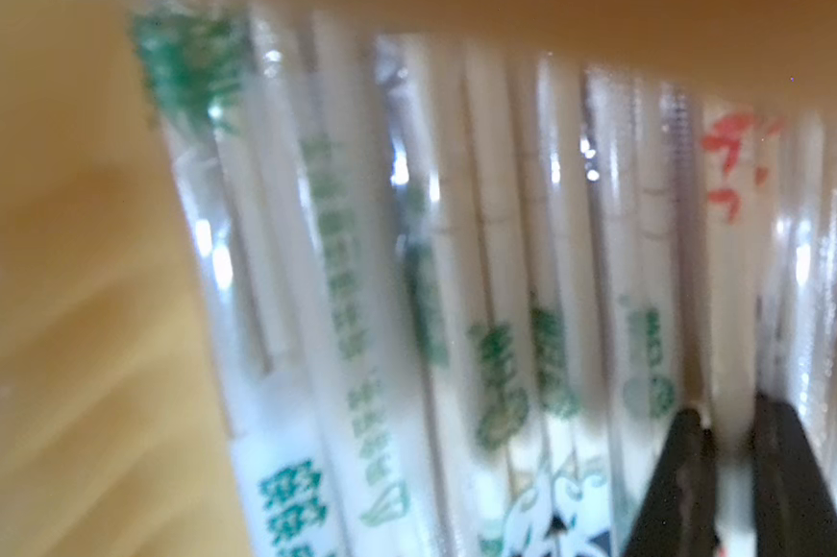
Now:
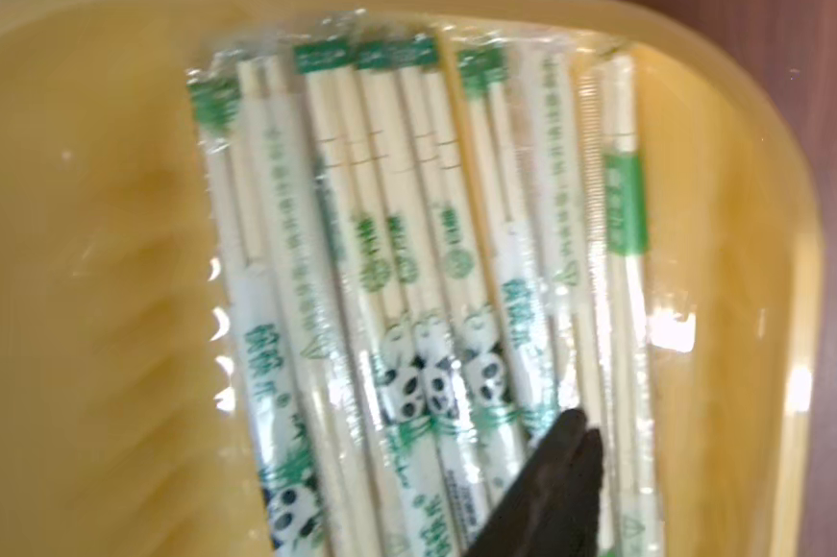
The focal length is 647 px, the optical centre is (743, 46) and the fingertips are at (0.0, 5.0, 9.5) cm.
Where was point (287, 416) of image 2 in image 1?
out of view
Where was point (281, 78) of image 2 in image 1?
[340, 32]
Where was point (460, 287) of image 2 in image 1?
[648, 434]
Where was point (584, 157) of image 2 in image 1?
out of view
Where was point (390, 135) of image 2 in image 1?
[559, 169]
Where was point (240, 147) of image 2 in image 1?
[252, 164]
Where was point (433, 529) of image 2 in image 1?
out of view
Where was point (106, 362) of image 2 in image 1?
[28, 510]
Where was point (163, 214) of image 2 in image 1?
[113, 244]
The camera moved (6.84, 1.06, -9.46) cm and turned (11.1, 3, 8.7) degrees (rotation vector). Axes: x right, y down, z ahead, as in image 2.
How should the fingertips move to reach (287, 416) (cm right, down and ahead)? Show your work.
Same point in image 1: out of view, so can't triangulate
Depth by eye ≈ 17.4 cm
Right of the camera ≈ -12.3 cm
Down from the camera ≈ 9.3 cm
From the fingertips = (right, down, depth) - fingertips = (-12.3, 9.3, 17.4) - (0.0, 5.0, 9.5) = (-12.3, 4.3, 7.9) cm
Would the fingertips close on that exact spot? no
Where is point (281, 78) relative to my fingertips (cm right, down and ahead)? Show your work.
Same point in image 1: (340, 32)
Lens distortion: small
Corrected for the turn = (340, 32) rotated by (-11.1, -3, -8.7) degrees = (293, 228)
Shift in y = 228 - 78 = 150 px
Pixels from centre = 228 - 46 = 182 px
Depth = (focal length · move down - pixels from centre · move ahead) / shift = (647 · 1.06 - 182 · (-9.46)) / 150 = (685.82 - (-1721.72)) / 150 = 2407.54 / 150 = 16.1 cm
Right of the camera = (x - centre x) · depth / focal length = (281 - 743) · 16.1 / 647 = -11.5 cm
Down from the camera = (y - centre y) · depth / focal length = (78 - 46) · 16.1 / 647 = 0.8 cm
From the fingertips = (right, down, depth) - fingertips = (-11.5, 0.8, 16.1) - (0.0, 5.0, 9.5) = (-11.5, -4.2, 6.6) cm
Would the fingertips close on that exact spot? no
